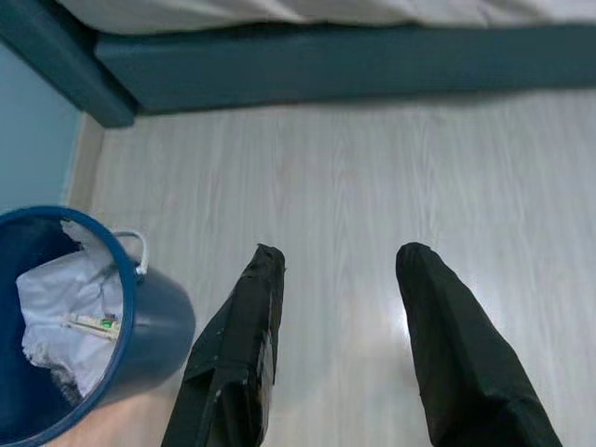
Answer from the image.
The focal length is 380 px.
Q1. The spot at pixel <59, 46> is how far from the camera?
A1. The distance between the camera and the spot at pixel <59, 46> comes out to 63.0 cm.

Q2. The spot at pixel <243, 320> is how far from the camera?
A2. The distance between the camera and the spot at pixel <243, 320> comes out to 7.4 cm.

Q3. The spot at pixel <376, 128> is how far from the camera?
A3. The distance between the camera and the spot at pixel <376, 128> comes out to 83.9 cm.

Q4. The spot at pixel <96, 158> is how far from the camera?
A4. The distance between the camera and the spot at pixel <96, 158> comes out to 82.9 cm.

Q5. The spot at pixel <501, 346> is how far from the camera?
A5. The distance between the camera and the spot at pixel <501, 346> comes out to 6.8 cm.

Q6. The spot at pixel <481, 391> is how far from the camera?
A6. The distance between the camera and the spot at pixel <481, 391> comes out to 6.2 cm.

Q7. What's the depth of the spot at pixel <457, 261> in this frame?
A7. The range from the camera to the spot at pixel <457, 261> is 75.5 cm.

